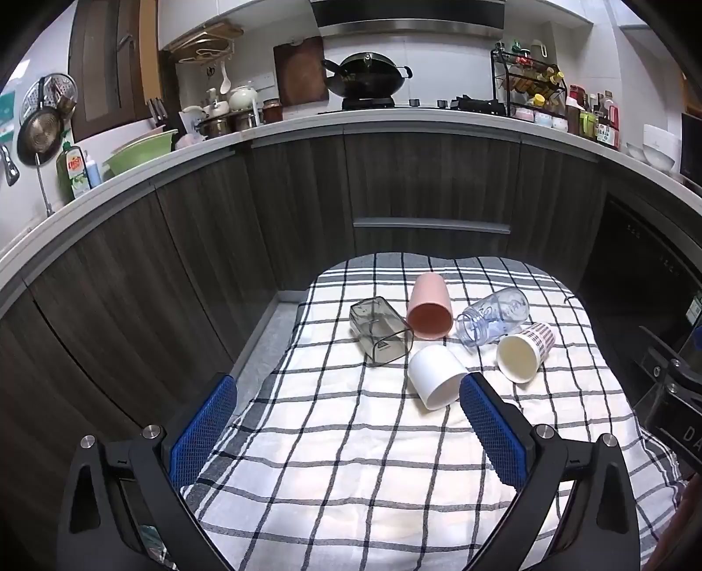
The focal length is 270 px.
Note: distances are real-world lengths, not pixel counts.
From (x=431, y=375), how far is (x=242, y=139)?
930 millimetres

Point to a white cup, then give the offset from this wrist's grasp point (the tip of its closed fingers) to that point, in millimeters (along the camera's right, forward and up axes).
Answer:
(435, 376), offset (100, 158, -55)

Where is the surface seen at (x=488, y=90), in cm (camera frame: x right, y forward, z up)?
(69.4, 89.2, 102.4)

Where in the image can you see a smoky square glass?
(380, 332)

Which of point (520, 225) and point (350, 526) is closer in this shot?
point (350, 526)

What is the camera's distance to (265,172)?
34.31 inches

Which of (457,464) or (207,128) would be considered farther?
(207,128)

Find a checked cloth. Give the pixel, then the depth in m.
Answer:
[351,461], 0.268 m

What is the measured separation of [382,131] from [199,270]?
0.695m

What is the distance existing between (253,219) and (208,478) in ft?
3.016

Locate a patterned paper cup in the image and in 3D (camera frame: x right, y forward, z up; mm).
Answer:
(524,352), at (237, 299, -72)

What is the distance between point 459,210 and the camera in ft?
2.738

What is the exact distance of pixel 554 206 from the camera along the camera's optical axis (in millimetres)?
716

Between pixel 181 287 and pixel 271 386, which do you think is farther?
pixel 181 287

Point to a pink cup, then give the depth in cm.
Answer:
(428, 308), 40.3 cm

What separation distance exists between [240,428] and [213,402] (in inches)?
10.60

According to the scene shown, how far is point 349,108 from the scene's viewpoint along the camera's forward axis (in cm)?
83.9

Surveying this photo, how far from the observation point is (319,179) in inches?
33.89

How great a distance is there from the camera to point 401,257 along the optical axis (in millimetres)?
609

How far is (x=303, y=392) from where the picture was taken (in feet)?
1.155

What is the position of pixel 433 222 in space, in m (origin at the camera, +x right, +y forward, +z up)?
(0.298, 0.881, 0.266)

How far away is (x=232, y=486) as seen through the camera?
0.224 m
